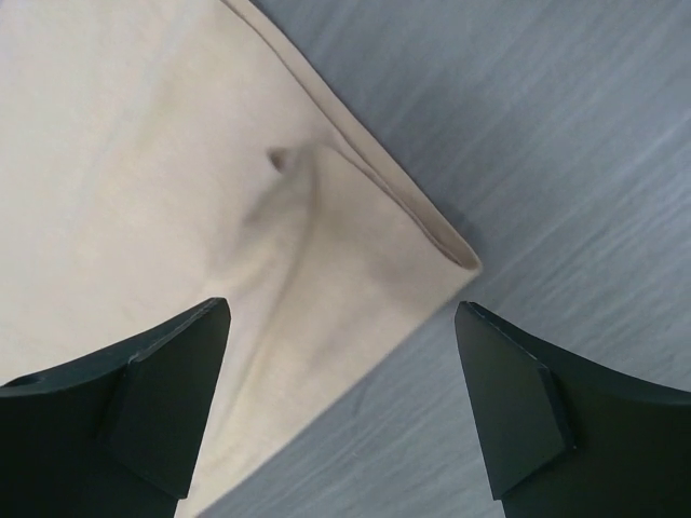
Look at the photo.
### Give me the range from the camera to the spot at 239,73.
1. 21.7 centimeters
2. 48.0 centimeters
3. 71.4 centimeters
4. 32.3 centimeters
1. 21.7 centimeters

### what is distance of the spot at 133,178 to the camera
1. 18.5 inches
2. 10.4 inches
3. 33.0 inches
2. 10.4 inches

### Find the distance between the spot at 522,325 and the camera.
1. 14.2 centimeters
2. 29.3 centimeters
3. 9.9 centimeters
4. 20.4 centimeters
4. 20.4 centimeters

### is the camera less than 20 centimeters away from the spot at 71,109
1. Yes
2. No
2. No

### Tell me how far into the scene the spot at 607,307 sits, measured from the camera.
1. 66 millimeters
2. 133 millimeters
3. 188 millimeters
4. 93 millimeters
3. 188 millimeters

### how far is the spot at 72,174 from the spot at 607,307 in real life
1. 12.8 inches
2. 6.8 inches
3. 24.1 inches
1. 12.8 inches

